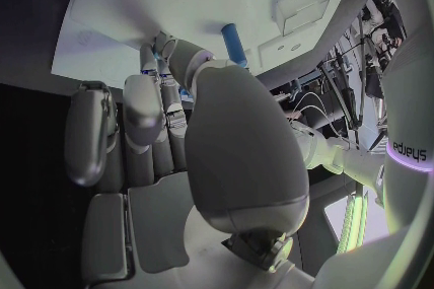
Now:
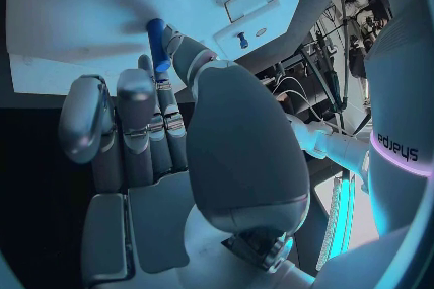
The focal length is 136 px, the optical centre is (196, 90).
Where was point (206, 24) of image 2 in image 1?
[258, 35]
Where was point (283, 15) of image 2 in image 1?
[314, 33]
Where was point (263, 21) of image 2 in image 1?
[300, 38]
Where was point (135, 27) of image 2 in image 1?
[206, 27]
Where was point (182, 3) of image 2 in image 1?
[249, 14]
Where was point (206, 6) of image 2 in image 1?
[264, 19]
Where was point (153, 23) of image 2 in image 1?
[228, 27]
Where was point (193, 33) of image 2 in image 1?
[245, 42]
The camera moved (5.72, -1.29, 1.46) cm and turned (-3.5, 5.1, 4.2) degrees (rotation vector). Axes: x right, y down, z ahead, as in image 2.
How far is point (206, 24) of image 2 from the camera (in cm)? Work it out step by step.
In image 1: (258, 35)
Lens distortion: too large to triangulate
Depth ≈ 17.5 cm
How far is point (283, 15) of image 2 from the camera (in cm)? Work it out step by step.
In image 1: (314, 33)
Lens distortion: too large to triangulate
Depth ≈ 21.2 cm
